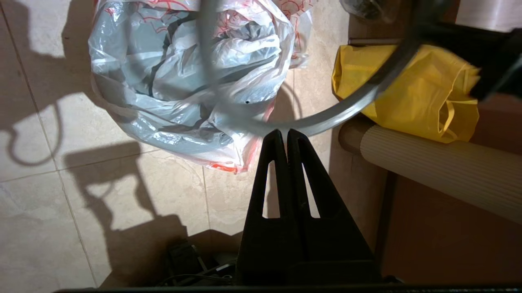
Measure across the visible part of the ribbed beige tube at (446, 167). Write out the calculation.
Real size ≈ 13.9 cm
Edge pixels: (438, 190), (457, 141)
Apparent size = √((457 − 438)² + (190 − 141)²) = 53 px
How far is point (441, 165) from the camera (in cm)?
68.8
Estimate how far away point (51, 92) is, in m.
0.52
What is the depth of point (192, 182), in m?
0.72
